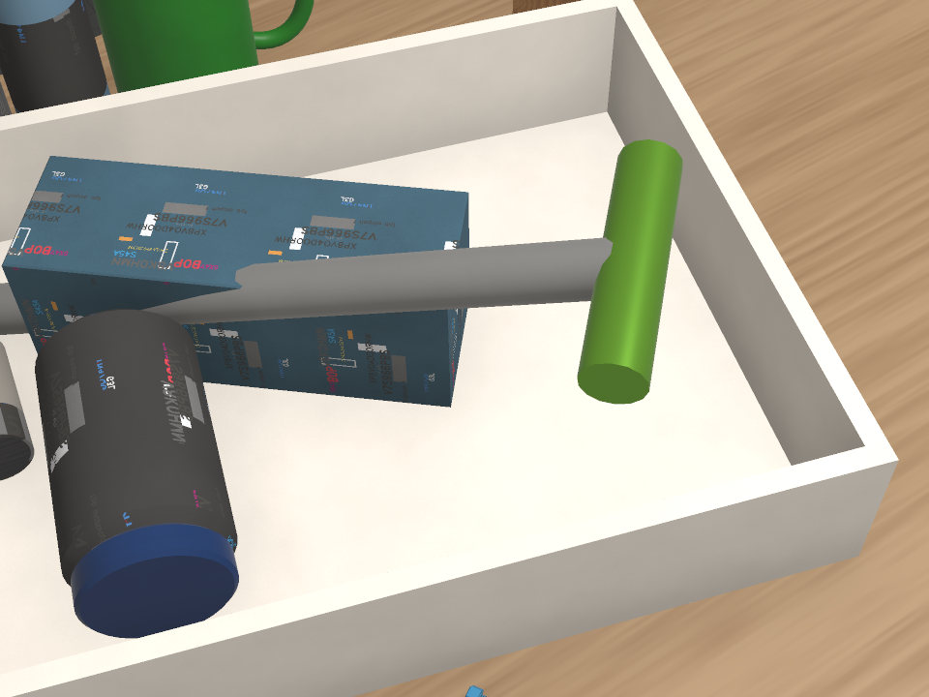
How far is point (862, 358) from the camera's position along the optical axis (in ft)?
2.205

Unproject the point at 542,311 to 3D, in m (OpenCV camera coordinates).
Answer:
(0.038, -0.018, 0.688)

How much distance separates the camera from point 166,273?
60.9 cm

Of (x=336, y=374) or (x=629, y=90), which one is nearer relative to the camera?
(x=336, y=374)

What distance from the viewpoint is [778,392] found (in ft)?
2.055

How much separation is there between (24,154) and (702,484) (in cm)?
35.8

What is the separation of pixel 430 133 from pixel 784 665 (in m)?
0.333

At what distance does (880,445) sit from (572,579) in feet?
0.431

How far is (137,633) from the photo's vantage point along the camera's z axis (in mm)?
572

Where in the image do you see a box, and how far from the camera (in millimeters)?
(222,230), 624 millimeters

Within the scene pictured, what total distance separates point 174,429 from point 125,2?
0.806ft

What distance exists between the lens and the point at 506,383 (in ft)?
2.171

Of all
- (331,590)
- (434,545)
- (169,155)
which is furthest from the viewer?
(169,155)

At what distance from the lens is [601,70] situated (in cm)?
74.9

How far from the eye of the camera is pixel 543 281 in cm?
55.1

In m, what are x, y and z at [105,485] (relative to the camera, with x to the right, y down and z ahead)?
(-0.139, 0.053, 0.548)

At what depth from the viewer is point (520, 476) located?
63.0 cm

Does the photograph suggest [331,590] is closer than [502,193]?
Yes
